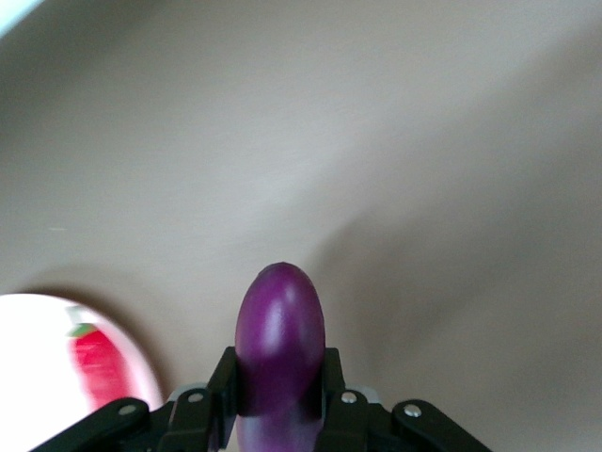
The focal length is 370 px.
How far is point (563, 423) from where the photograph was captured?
0.947 ft

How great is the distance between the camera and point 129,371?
0.974ft

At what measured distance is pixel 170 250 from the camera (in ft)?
0.97

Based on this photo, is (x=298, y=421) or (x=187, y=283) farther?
(x=187, y=283)

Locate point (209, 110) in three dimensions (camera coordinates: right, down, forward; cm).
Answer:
(-7.4, -9.3, 28.3)

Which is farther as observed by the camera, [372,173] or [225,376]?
[372,173]

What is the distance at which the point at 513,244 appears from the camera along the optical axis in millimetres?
278

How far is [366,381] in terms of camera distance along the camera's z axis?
0.972 ft

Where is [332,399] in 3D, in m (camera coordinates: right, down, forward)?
(0.009, 0.054, 0.116)

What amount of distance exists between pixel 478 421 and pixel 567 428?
69 mm

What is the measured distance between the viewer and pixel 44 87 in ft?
0.95

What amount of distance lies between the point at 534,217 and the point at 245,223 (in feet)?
0.73

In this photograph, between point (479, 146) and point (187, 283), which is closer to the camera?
point (479, 146)

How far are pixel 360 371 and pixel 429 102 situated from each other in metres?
0.22

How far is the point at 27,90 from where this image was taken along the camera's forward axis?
291mm

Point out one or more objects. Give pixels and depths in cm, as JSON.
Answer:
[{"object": "chili", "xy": [94, 363], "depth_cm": 27.8}, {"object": "glossy purple eggplant", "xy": [279, 330], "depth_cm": 13.3}]

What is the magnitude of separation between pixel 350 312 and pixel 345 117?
152 mm

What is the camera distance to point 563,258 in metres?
0.28
